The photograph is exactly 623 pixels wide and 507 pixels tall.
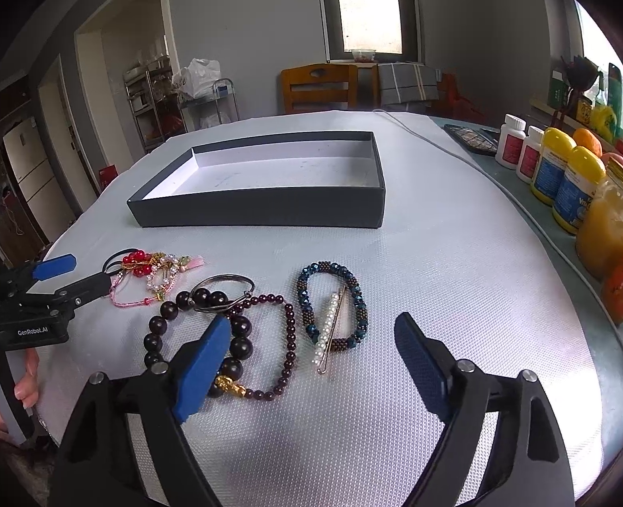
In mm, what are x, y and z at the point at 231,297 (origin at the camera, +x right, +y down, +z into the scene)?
(-60, 32, 174)

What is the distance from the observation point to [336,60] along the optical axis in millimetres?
1047

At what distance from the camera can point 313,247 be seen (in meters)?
0.204

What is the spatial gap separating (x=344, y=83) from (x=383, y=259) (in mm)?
1234

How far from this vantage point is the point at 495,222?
207 millimetres

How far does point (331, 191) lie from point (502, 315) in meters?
0.167

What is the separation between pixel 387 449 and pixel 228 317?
12.0 cm

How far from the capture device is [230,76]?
107.0 cm

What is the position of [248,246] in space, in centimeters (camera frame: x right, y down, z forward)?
(-5.6, -0.6, 21.3)

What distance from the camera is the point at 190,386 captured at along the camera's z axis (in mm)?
65

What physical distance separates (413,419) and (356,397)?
0.035 m

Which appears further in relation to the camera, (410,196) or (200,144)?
(200,144)

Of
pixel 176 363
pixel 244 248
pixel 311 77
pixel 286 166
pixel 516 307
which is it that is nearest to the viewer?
pixel 176 363

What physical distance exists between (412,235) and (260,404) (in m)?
0.178

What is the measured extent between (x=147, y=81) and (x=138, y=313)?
2.616 m

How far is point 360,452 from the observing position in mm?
91

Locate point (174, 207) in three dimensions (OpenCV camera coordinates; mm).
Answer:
(-146, -49, 229)

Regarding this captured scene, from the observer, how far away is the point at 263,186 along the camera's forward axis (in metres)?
0.287

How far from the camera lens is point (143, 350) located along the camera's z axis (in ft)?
0.461

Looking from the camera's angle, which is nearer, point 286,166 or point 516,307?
point 516,307

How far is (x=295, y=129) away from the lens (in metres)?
0.480

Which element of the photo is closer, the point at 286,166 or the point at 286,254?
the point at 286,254

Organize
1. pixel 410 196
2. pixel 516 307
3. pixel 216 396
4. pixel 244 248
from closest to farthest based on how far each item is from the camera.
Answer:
pixel 216 396, pixel 516 307, pixel 244 248, pixel 410 196
